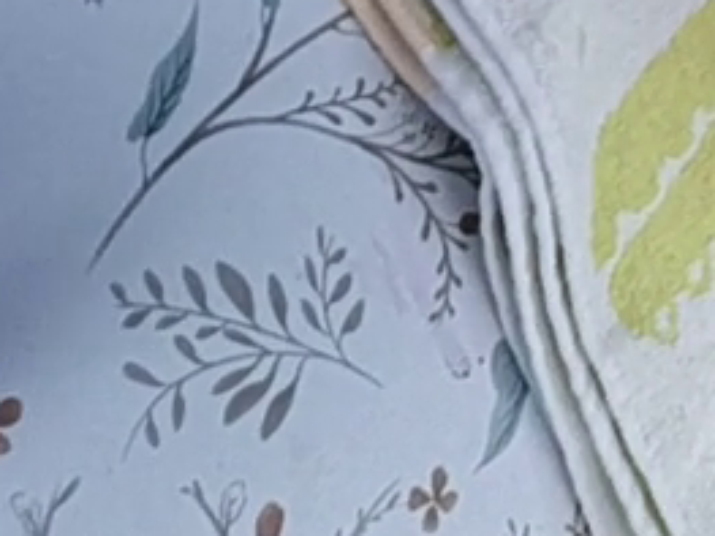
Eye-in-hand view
Tell me the distance from the camera to the spot at pixel (243, 164). Answer in centimetres.
16.5 cm.
Tell me the distance from the camera to the spot at pixel (137, 512). Answer in centimetres.
14.9 cm.
Tell me the distance from the camera to the spot at pixel (322, 507). Answer in centimetres.
17.1 cm.
Tell me the distance from the camera to the spot at pixel (607, 186). Answer in centimetres.
20.5 cm.
Tell me the distance from the camera to the spot at pixel (118, 42). Answer in centimetres.
15.2 cm.
Tell me the distance from the camera to the spot at pixel (330, 77). Answer in centimetres.
17.8 cm.
Give me the depth of the spot at pixel (661, 308). Answer in centimetres.
21.4 cm.
